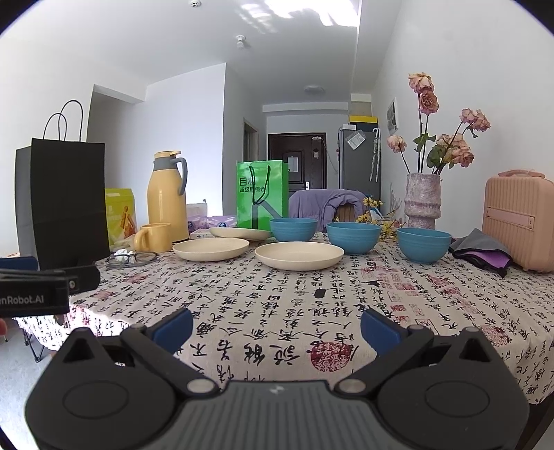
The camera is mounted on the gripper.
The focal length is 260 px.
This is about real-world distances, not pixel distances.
the point at column 88, row 197–the point at column 164, row 206 distance - 0.28 m
range to the point at column 88, row 197 - 0.52 m
distance the point at column 391, row 114 to the point at column 469, row 137 - 1.58 m
the point at column 162, row 48 or the point at column 469, row 137 farther away - the point at column 162, row 48
measured depth of the point at column 164, row 206 - 0.77 m
depth at the point at column 109, row 119 - 3.10 m
the point at column 196, row 175 distance to camera - 3.03 m
